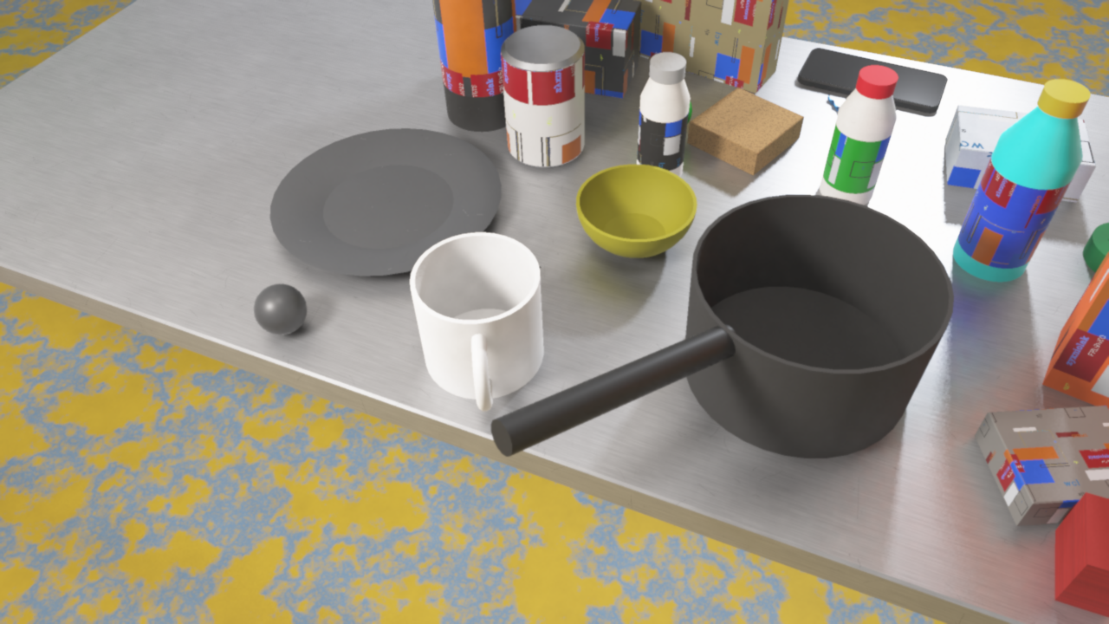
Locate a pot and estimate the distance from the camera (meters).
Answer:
(792, 309), 0.681 meters

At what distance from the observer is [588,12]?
869 mm

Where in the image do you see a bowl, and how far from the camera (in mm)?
(636, 210), 765 mm

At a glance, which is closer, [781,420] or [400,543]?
[781,420]

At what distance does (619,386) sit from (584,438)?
0.119 meters

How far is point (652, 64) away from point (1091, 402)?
41.9 cm

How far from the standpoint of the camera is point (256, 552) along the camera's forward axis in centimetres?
133.4

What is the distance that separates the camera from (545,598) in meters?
1.273

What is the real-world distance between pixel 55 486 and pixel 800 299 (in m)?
1.288

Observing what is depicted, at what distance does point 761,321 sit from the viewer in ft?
2.208

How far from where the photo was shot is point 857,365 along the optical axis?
64.1 centimetres

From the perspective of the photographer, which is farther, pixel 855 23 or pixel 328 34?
pixel 855 23

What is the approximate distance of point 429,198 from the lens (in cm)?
78.5

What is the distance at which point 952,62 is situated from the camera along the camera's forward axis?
2.237 meters

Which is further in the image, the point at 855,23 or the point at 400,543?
the point at 855,23

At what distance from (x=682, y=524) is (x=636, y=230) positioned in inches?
10.61

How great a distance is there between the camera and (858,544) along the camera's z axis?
0.547 m

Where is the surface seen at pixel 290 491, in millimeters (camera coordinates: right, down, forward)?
(-429, 292, 1407)

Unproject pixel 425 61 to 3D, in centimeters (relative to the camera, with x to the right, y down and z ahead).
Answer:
(-14.2, -27.5, 95.3)
